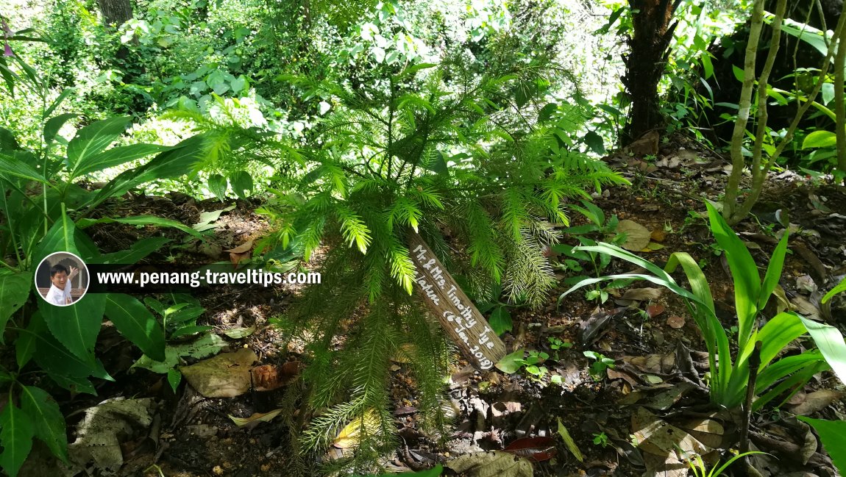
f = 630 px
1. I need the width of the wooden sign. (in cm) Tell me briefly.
About 8 cm.
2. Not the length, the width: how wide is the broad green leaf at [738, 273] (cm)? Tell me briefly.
Just about 6 cm.
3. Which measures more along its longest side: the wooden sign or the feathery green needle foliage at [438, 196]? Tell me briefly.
Going with the feathery green needle foliage.
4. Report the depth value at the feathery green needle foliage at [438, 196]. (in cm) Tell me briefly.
Roughly 133 cm from the viewpoint.
